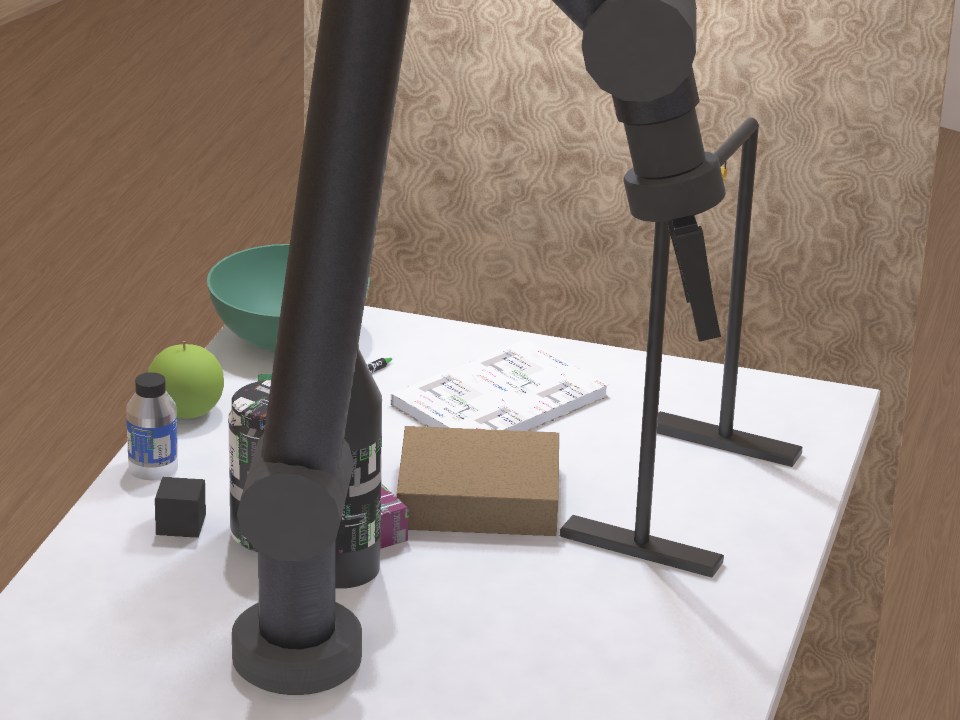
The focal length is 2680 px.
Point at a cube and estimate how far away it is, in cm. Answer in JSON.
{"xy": [180, 507], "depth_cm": 259.2}
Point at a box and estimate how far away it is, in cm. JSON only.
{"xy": [480, 480], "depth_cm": 263.8}
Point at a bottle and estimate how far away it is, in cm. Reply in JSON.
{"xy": [151, 429], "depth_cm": 267.3}
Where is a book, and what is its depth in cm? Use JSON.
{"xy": [501, 391], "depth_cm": 285.3}
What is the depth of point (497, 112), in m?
3.116
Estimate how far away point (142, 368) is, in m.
4.448
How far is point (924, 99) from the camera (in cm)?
295.8
